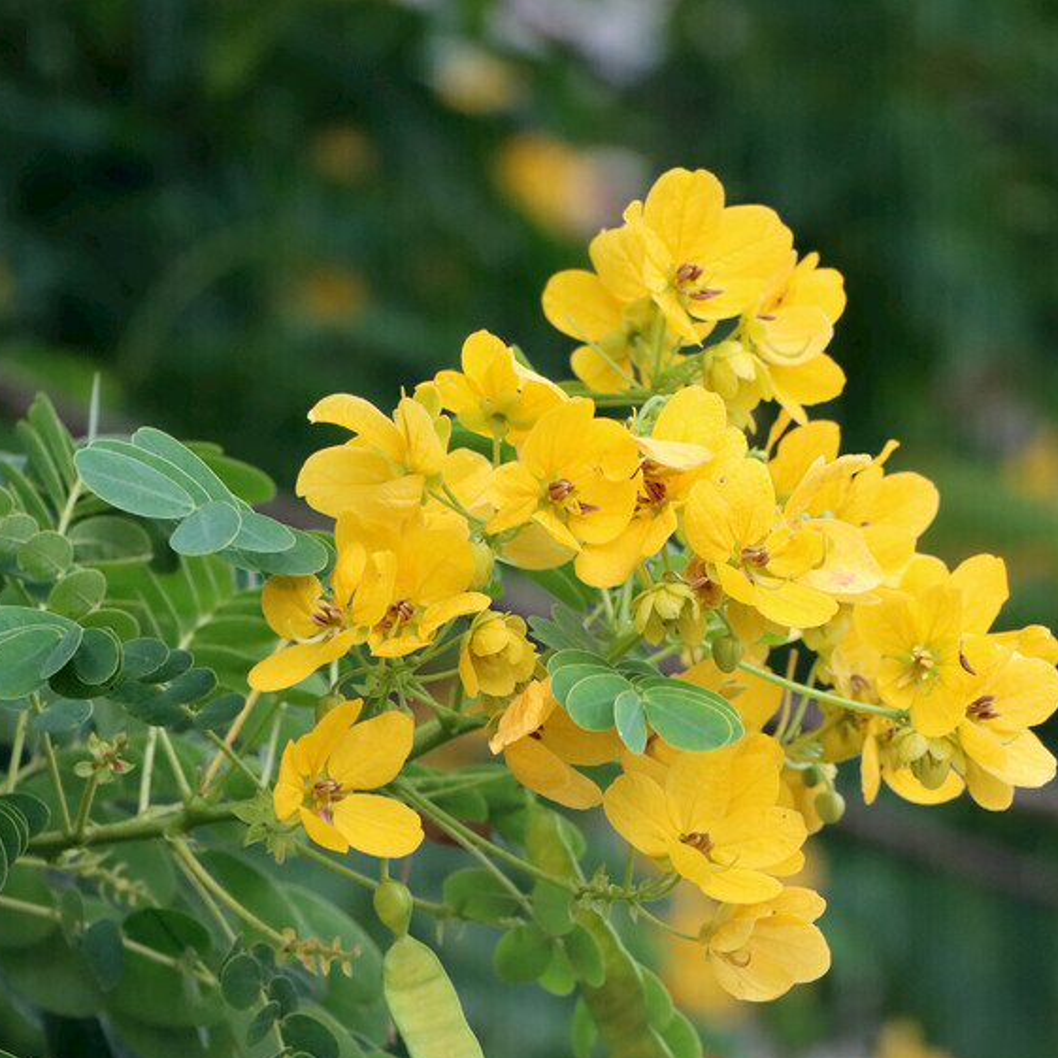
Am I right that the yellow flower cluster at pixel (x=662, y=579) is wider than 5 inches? Yep.
